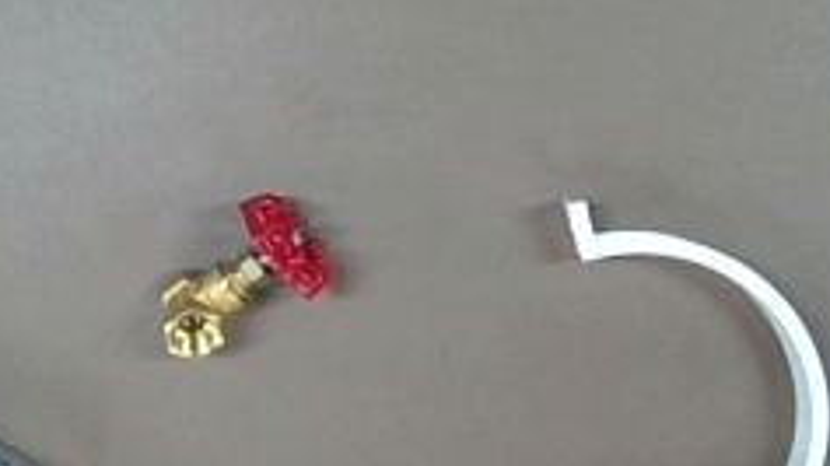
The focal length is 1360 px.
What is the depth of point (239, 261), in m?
0.586
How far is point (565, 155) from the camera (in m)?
0.598
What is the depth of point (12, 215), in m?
0.618
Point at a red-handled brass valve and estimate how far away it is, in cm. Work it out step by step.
Location: (288, 257)
Opposite edges: (167, 311), (311, 231)
Size in pixels = √((311 - 167)² + (311 - 231)²) = 165 px
Physical size ≈ 7.3 cm
Distance from the camera = focal length · physical size / size in pixels = 1360 · 7.3 / 165 = 60.2 cm
